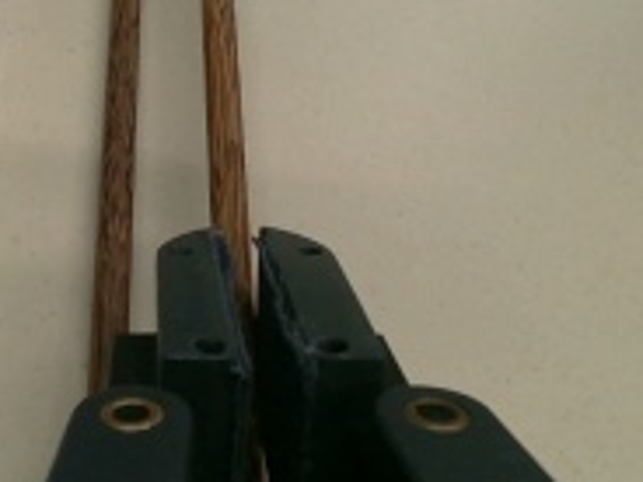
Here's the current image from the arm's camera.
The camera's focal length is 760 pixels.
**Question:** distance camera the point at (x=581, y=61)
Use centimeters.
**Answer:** About 21.8 cm from the camera.

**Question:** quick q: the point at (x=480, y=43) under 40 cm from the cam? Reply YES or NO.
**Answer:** YES.

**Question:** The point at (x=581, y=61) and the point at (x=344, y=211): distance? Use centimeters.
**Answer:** Straight line: 9.9 cm.

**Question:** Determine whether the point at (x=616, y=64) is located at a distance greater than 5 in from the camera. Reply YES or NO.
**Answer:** YES.

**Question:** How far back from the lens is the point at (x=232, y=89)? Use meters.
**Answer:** That's 0.157 m.

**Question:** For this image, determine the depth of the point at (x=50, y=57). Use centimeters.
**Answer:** The depth is 14.8 cm.

